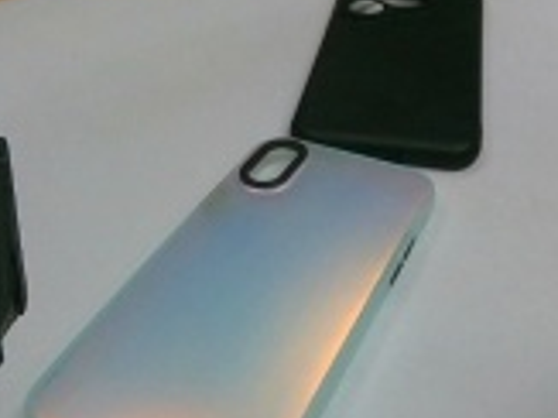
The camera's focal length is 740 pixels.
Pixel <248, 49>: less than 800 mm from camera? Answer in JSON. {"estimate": true}
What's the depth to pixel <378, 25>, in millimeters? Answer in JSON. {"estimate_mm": 358}
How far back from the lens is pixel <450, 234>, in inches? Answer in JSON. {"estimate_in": 10.4}
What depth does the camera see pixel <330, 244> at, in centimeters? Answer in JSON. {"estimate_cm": 25.2}
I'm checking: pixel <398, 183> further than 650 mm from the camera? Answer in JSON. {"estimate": false}
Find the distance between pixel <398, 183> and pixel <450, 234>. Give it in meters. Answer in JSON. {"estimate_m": 0.027}
